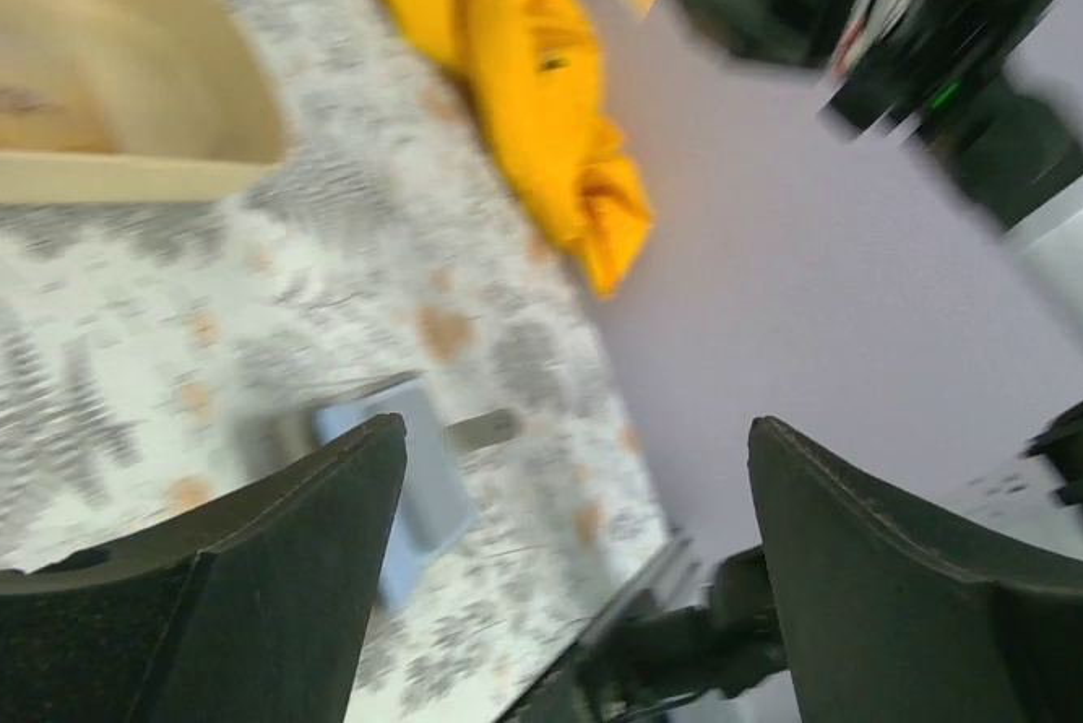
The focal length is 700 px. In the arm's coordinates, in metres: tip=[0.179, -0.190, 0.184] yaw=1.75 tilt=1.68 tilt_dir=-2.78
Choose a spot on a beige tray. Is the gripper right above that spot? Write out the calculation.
Beige tray: pixel (104, 25)
Spot straight below the gripper: (53, 644)
Offset right in the picture ≈ -0.131 m, ignoring height (the point only appears right of the landing spot because of the viewpoint)
Offset up in the picture ≈ 0.218 m
Picture right, in the arm's axes = (cos(yaw), sin(yaw)) = (cos(1.75), sin(1.75)) = (-0.178, 0.984)
Picture up, in the arm's axes = (-sin(yaw), cos(yaw)) = (-0.984, -0.178)
Move = offset right × picture right + offset up × picture up = -0.131 × (-0.178, 0.984) + 0.218 × (-0.984, -0.178) = (-0.191, -0.168) m
Target = tip + move = (0.179, -0.190) + (-0.191, -0.168) = (-0.012, -0.358) m
Distance to move = √((-0.191)² + (-0.168)²) = 0.254 m
Lined up (within 0.02 m)? 0.254 ≥ 0.02, so no
